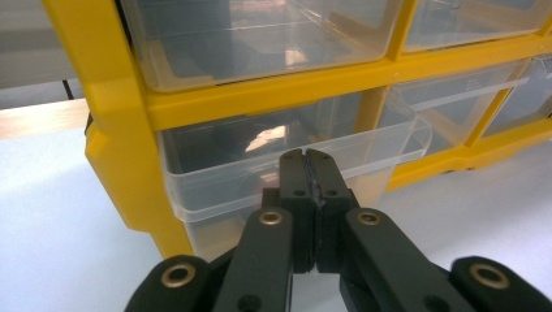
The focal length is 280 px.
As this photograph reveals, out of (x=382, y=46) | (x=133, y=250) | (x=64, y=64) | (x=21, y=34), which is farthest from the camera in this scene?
(x=64, y=64)

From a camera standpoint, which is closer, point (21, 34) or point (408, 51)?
point (408, 51)

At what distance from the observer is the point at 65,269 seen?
179 mm

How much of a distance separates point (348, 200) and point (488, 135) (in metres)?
0.252

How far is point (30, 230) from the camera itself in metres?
0.198

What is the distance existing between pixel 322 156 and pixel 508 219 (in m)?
0.212

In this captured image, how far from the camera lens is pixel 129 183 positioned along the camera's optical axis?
115 mm

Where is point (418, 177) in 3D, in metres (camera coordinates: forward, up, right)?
(0.231, -0.018, 0.117)

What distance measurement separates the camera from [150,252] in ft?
0.624

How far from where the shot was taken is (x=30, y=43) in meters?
1.103

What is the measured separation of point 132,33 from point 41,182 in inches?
8.19

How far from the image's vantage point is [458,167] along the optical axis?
0.244 meters

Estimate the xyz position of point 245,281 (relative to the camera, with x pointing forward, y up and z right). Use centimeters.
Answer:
(5.3, -2.4, -0.6)

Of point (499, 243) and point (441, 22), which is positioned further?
point (499, 243)

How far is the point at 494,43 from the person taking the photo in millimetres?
170

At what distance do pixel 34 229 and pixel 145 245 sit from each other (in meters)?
0.082

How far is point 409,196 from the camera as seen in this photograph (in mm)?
233

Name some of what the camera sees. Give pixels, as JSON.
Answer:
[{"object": "clear plastic drawer", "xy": [274, 161]}]
